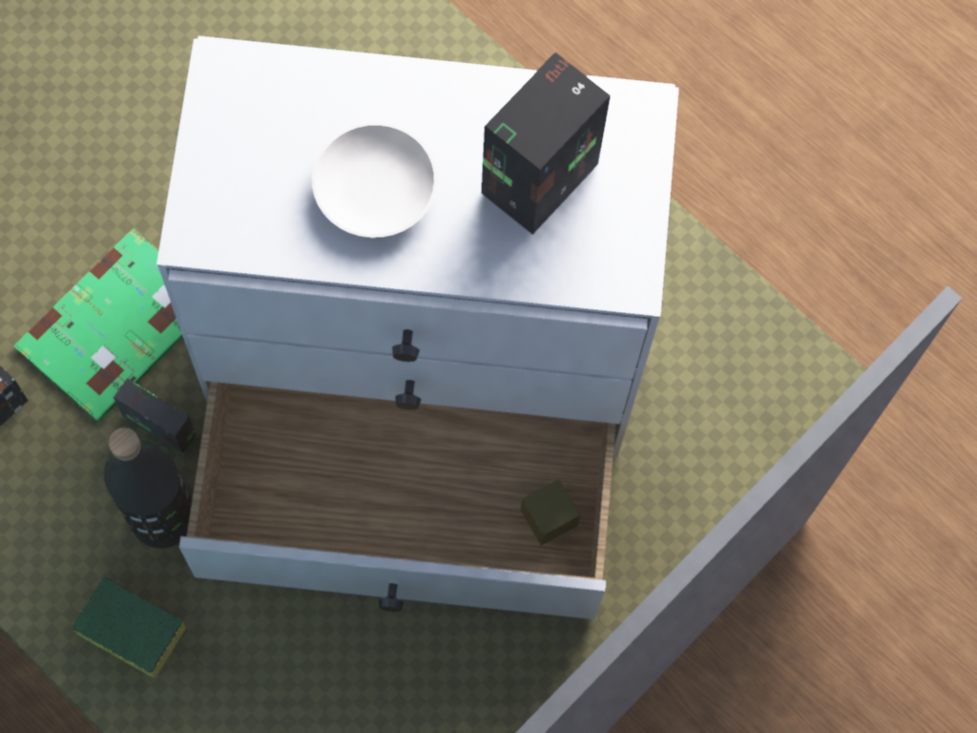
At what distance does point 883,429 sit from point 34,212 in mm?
1332

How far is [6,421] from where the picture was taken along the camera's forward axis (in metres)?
2.365

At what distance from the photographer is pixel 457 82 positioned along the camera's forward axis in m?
1.986

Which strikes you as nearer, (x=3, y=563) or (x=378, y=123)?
(x=378, y=123)

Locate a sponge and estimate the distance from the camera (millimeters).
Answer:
(129,627), 2253 millimeters

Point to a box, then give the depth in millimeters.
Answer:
(544, 142), 1802 millimeters

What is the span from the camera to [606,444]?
224.9 cm

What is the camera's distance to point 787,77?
3252 millimetres

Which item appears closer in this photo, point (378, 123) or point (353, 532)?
point (378, 123)

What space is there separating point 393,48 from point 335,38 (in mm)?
74

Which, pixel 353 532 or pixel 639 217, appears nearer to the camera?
pixel 639 217

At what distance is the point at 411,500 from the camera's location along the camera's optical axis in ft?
7.662

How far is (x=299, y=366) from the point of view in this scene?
2132 millimetres

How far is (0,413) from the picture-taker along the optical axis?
233.5 centimetres

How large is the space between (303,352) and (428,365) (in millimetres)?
129

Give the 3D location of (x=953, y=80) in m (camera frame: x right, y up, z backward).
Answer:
(0.748, 0.459, -3.257)

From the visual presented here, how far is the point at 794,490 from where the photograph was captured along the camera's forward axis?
2250mm

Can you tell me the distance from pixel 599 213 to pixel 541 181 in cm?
13.6

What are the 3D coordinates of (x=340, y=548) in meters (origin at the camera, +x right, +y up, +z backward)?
(-0.170, -0.208, -2.316)
